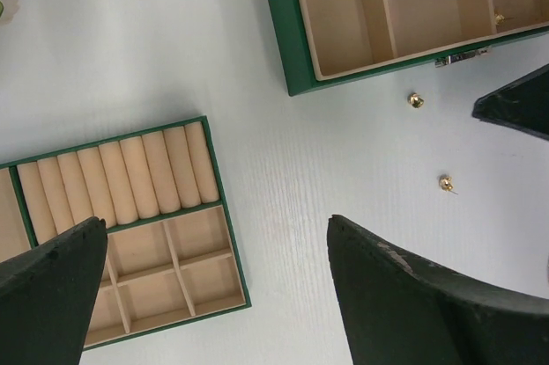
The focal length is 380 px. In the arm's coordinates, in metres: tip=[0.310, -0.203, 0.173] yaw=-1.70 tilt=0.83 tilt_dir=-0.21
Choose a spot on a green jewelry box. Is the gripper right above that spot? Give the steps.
Green jewelry box: at (137, 178)
Spot straight below the gripper: (201, 191)
Error right in the picture ≈ -0.048 m
Error up in the picture ≈ 0.010 m
Picture right, in the arm's axes = (cos(yaw), sin(yaw)) = (cos(-1.70), sin(-1.70)) = (-0.129, -0.992)
Picture up, in the arm's axes = (-sin(yaw), cos(yaw)) = (0.992, -0.129)
Move = error right × picture right + error up × picture up = -0.048 × (-0.129, -0.992) + 0.010 × (0.992, -0.129) = (0.016, 0.046) m
Goal = tip + move = (0.310, -0.203) + (0.016, 0.046) = (0.326, -0.157) m
Distance to move = √(0.016² + 0.046²) = 0.049 m
Lined up (within 0.02 m)? 0.049 ≥ 0.02, so no
